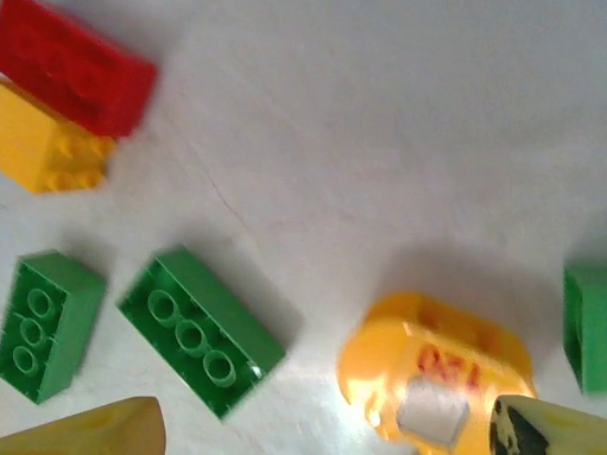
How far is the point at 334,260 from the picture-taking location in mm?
178

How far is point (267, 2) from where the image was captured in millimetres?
172

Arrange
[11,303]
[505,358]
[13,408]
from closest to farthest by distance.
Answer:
1. [505,358]
2. [11,303]
3. [13,408]

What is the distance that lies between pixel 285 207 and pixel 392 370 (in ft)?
0.241

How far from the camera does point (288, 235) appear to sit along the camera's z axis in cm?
18.3

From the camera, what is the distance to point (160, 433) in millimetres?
92

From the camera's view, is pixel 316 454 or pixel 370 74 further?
pixel 316 454

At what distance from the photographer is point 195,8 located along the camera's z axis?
18.2cm

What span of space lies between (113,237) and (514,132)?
17.1cm

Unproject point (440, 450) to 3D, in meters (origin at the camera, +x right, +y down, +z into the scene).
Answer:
(0.043, 0.070, 0.141)

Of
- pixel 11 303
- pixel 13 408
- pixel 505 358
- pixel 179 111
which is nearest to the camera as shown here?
pixel 505 358

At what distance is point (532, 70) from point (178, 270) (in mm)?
141

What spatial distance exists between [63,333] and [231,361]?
8.2 centimetres

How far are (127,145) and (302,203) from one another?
8.2cm

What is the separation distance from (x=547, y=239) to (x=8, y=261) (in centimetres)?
24.7

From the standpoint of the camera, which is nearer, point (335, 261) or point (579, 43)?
point (579, 43)

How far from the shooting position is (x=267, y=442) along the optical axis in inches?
7.91

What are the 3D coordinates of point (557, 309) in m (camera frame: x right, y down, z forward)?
(0.085, 0.028, 0.152)

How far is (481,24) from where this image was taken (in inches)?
5.84

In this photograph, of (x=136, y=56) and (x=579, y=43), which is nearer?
(x=579, y=43)

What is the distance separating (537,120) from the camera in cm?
14.7

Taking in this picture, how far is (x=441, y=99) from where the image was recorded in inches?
6.14

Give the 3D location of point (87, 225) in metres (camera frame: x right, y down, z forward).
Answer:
(-0.099, -0.001, 0.218)
